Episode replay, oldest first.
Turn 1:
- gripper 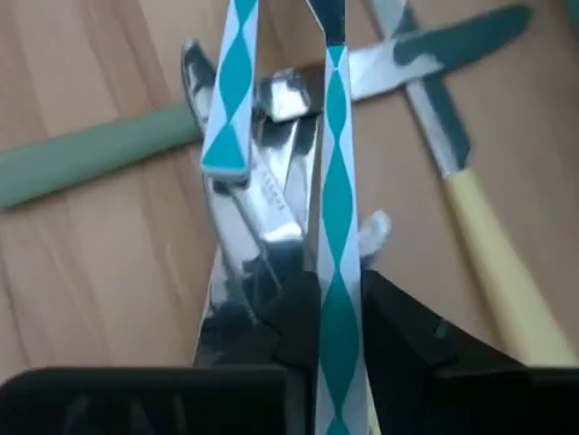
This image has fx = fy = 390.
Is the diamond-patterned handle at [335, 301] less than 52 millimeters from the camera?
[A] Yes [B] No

[B]

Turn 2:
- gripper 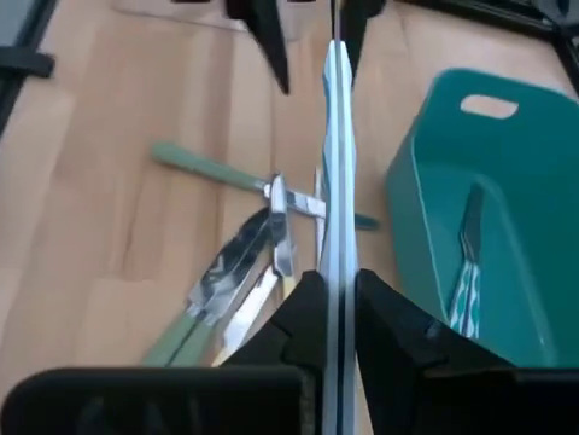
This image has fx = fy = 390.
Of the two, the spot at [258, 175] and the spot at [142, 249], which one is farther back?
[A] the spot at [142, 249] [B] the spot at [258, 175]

[B]

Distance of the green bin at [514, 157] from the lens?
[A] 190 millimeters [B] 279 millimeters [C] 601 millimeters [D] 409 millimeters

[D]

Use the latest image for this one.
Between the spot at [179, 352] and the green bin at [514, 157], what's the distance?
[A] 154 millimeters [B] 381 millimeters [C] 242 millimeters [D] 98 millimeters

[B]

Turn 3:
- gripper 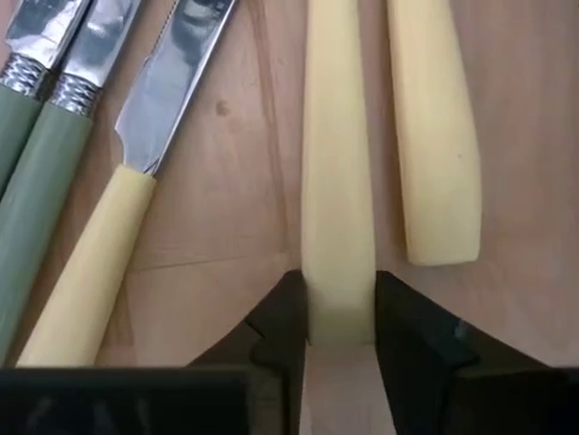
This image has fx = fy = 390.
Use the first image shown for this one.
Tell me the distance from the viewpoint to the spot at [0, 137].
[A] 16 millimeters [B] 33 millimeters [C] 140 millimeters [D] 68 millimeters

[C]

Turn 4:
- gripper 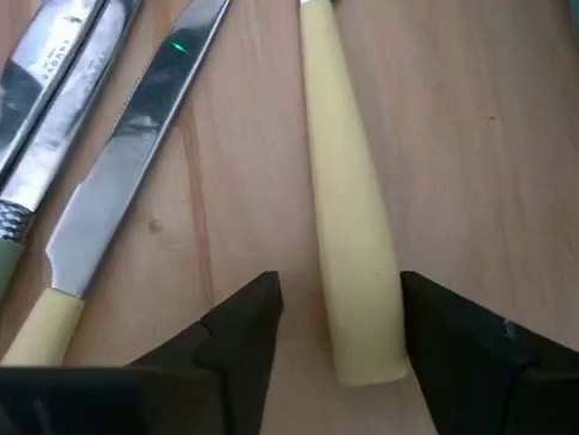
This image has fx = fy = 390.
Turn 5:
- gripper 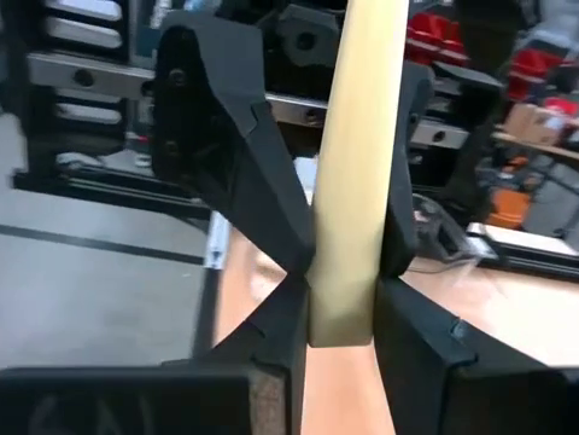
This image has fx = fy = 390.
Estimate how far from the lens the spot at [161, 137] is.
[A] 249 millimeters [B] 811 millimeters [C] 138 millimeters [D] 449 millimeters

[C]

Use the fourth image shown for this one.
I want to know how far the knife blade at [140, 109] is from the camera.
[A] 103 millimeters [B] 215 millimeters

[A]

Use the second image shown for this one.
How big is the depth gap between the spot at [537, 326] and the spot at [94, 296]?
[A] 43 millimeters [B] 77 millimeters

[B]

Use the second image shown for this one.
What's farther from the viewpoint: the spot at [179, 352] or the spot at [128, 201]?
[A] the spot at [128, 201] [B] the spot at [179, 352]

[A]

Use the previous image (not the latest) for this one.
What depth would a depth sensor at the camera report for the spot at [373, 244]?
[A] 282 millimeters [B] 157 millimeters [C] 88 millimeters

[C]

